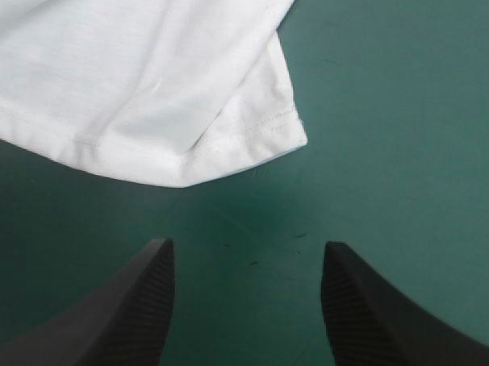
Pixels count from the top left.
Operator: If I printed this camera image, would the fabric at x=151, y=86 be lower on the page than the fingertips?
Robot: no
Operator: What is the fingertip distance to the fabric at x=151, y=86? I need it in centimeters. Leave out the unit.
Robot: 13.6
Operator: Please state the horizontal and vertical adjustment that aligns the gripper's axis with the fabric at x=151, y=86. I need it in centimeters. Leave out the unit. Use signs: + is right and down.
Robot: [-5.3, -3.5]
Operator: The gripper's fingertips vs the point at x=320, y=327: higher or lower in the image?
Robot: higher
